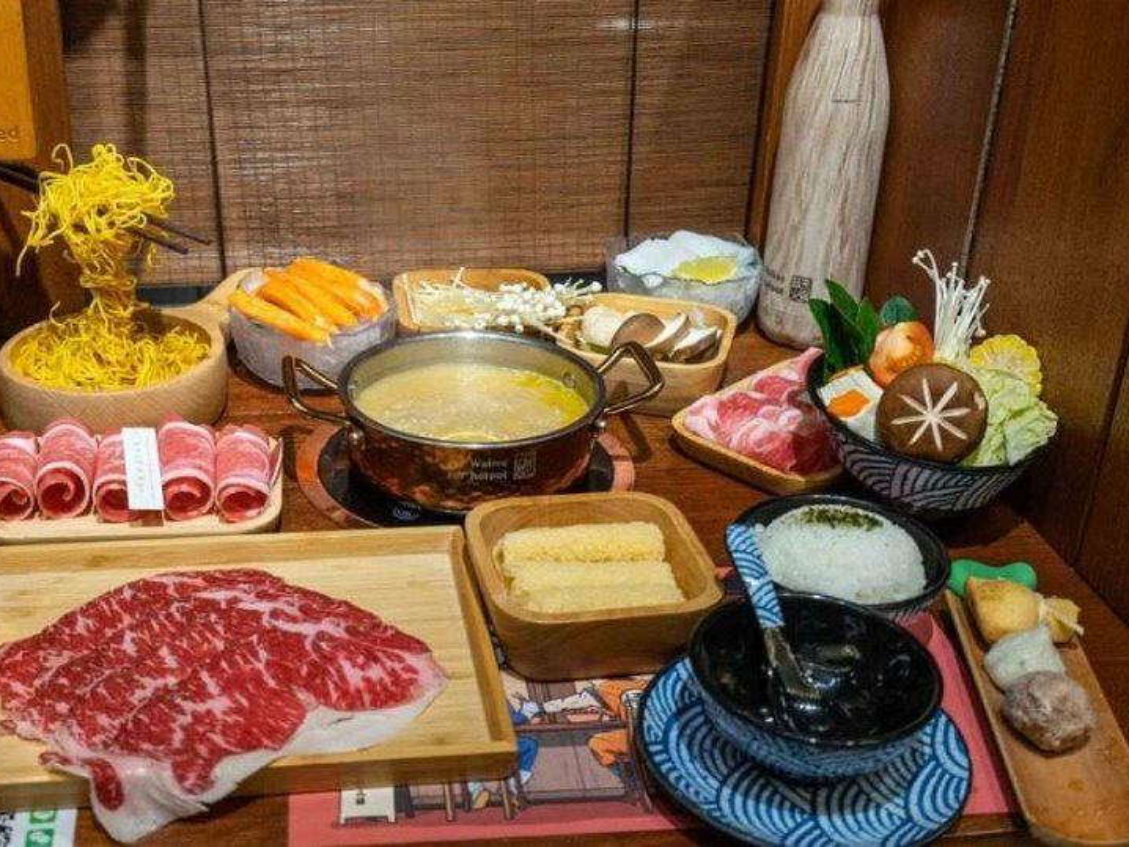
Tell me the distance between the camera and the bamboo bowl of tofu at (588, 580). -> 1.101 m
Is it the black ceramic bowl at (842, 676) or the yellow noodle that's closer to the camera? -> The black ceramic bowl
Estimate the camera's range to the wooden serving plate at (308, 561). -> 1.157 m
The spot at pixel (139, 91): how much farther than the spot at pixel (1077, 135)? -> 0.273 m
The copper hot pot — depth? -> 1.157 m
